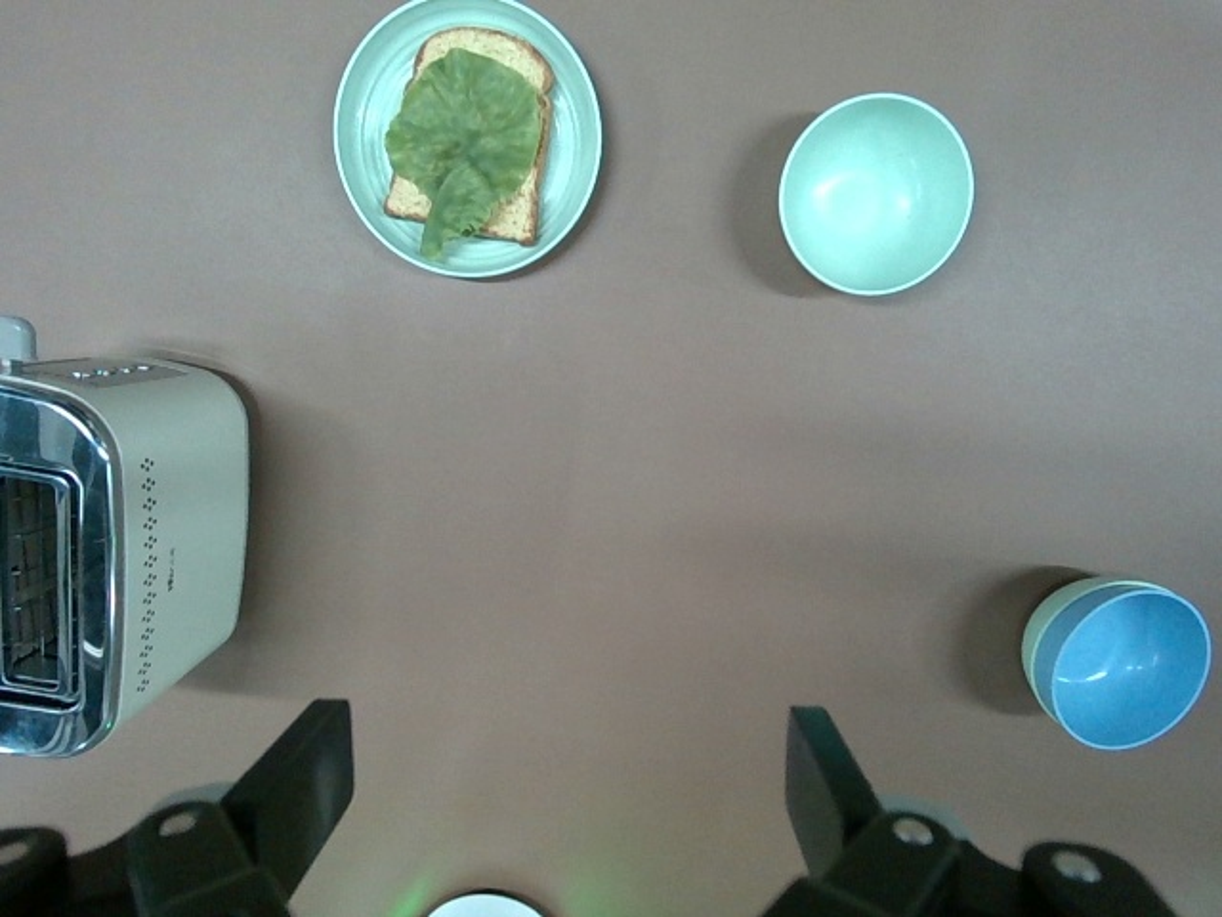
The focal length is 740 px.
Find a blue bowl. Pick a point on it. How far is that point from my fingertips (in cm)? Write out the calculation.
Where the fingertips would meet: at (570, 746), depth ~ 16.4 cm
Blue bowl: at (1114, 648), depth ~ 61.2 cm
Forward = object depth - fingertip depth = 61.2 - 16.4 = 44.8 cm
Right of the fingertips ~ 42.5 cm
Down from the fingertips ~ 9.0 cm
Total distance = sqrt(forward**2 + right**2 + down**2) = sqrt(44.8**2 + 42.5**2 + 9.0**2) = 62.4 cm
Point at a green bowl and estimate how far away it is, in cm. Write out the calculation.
Pixel: (875, 180)
Edges: (876, 94), (876, 295)
Size in pixels = 295 - 94 = 201 px
Actual size ~ 13.6 cm
Depth = focal length * actual size / size in pixels = 740 * 13.6 / 201 = 50.1 cm
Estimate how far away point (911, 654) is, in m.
0.641
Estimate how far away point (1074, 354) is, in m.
0.585
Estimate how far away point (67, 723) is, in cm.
49.2
